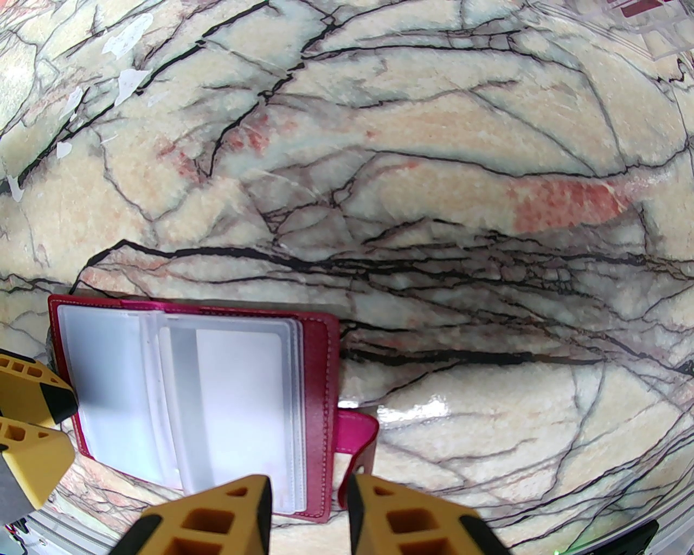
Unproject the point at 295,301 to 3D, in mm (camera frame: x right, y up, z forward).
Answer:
(-7, -8, 143)

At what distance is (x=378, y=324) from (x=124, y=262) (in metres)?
0.12

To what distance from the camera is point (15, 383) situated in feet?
0.46

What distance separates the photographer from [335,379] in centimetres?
13.8

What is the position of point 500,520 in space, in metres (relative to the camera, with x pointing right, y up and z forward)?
(0.097, -0.125, 0.136)

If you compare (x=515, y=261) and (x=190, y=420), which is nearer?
(x=515, y=261)

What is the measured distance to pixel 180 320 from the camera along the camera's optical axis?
14.4cm

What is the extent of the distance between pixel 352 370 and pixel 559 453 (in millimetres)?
116

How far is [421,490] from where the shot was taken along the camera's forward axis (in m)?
0.14

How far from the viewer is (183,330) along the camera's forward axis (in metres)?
0.14

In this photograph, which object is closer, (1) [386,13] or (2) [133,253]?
(1) [386,13]

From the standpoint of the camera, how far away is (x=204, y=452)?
14.8cm

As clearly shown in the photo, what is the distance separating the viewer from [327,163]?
5.35 inches

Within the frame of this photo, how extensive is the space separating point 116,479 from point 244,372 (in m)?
0.14

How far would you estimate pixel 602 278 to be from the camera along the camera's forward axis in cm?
11.9

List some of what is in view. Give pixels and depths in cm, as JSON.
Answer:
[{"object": "pale grey-lilac credit card", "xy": [238, 401], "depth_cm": 14.2}, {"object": "card holder", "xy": [317, 379], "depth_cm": 13.7}]

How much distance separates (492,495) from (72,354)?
227 mm
